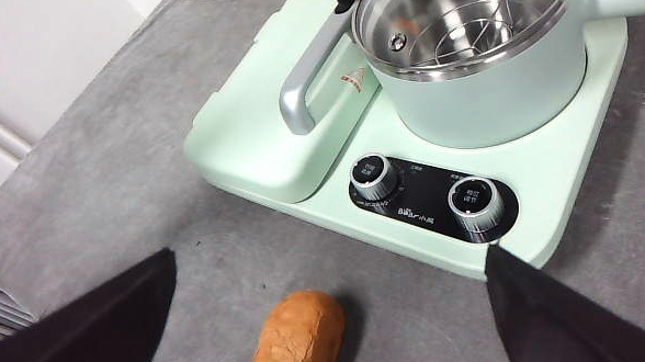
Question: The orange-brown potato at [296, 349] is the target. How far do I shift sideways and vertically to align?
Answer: 2.5 centimetres to the left and 19.4 centimetres down

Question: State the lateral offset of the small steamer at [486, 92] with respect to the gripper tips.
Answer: 10.2 centimetres to the right

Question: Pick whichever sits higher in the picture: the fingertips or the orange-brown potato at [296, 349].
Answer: the fingertips

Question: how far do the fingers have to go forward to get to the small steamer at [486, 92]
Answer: approx. 21.2 centimetres

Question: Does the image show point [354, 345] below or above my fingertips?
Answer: below

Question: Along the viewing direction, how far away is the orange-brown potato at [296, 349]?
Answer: approx. 35.6 centimetres

